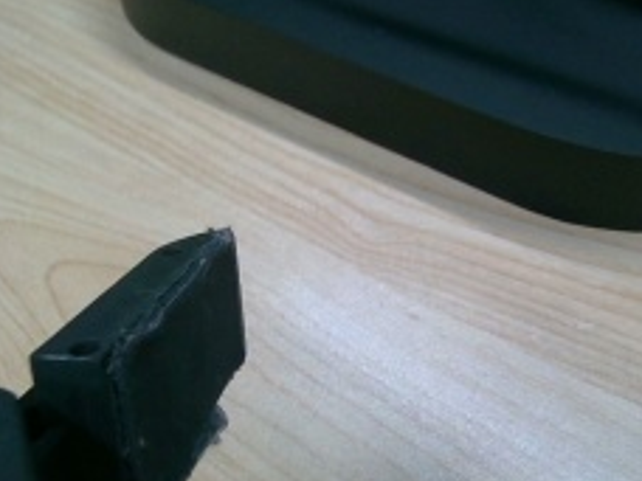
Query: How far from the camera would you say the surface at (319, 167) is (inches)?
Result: 8.0
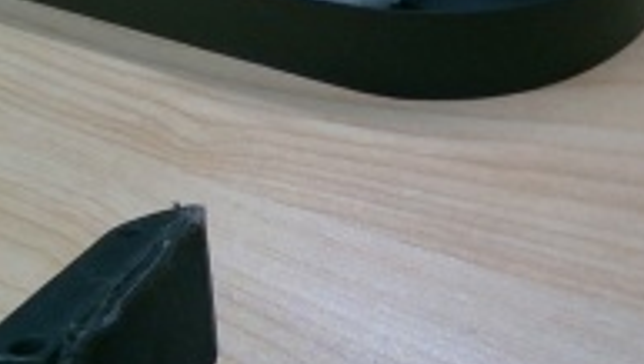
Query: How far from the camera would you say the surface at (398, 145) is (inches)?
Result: 7.9
